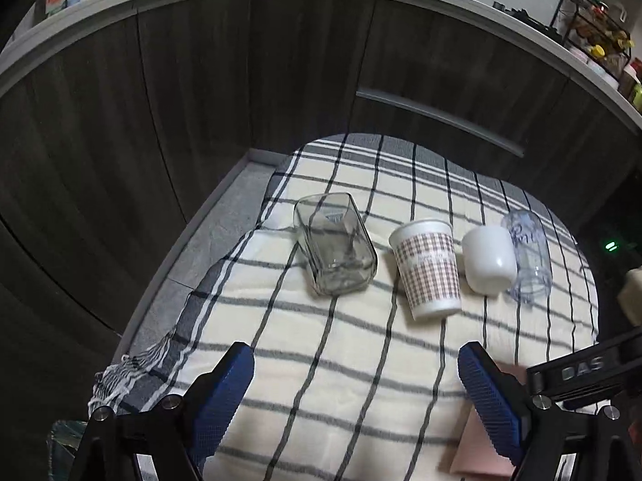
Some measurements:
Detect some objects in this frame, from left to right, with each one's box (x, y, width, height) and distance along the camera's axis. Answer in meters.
clear glass cup: [294, 193, 84, 102]; 0.250 m
checkered paper cup: [389, 220, 72, 100]; 0.267 m
white cup: [462, 225, 55, 71]; 0.288 m
clear glass cup: [502, 210, 50, 93]; 0.336 m

